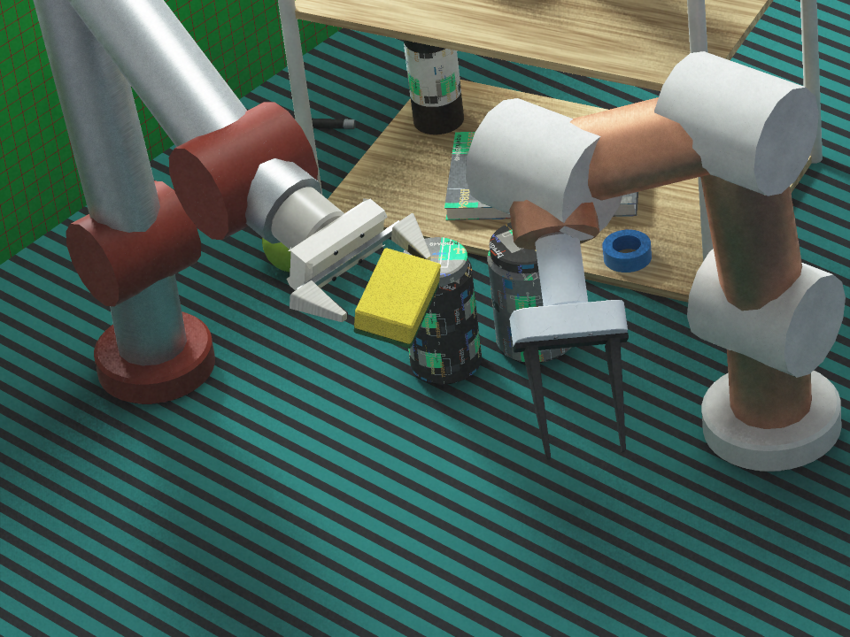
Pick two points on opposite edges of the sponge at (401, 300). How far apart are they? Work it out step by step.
Actual size ≈ 6.1 cm
Edge pixels: (367, 285), (427, 312)
Size in pixels = sqrt((427 - 367)^2 + (312 - 285)^2) = 66 px
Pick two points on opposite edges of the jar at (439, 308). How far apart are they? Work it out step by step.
Actual size ≈ 16.0 cm
Edge pixels: (432, 237), (448, 383)
Size in pixels = sqrt((448 - 432)^2 + (383 - 237)^2) = 147 px
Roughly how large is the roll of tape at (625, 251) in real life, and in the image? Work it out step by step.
Actual size ≈ 5.3 cm
Edge pixels: (603, 251), (651, 251)
Size in pixels = 651 - 603 = 48 px
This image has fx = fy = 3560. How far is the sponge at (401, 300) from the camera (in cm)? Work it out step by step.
Distance from the camera = focal length * actual size / size in pixels = 3560 * 6.1 / 66 = 329.0 cm
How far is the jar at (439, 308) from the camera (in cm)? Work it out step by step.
Distance from the camera = focal length * actual size / size in pixels = 3560 * 16.0 / 147 = 387.5 cm
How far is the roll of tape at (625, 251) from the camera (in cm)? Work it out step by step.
Distance from the camera = focal length * actual size / size in pixels = 3560 * 5.3 / 48 = 393.1 cm
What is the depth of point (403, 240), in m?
3.382
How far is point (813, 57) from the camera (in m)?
3.981
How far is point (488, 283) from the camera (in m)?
3.954
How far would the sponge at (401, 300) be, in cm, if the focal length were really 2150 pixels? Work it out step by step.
Distance from the camera = focal length * actual size / size in pixels = 2150 * 6.1 / 66 = 198.7 cm
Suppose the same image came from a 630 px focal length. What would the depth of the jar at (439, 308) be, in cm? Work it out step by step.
Distance from the camera = focal length * actual size / size in pixels = 630 * 16.0 / 147 = 68.6 cm
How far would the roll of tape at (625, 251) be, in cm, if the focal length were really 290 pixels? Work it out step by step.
Distance from the camera = focal length * actual size / size in pixels = 290 * 5.3 / 48 = 32.0 cm
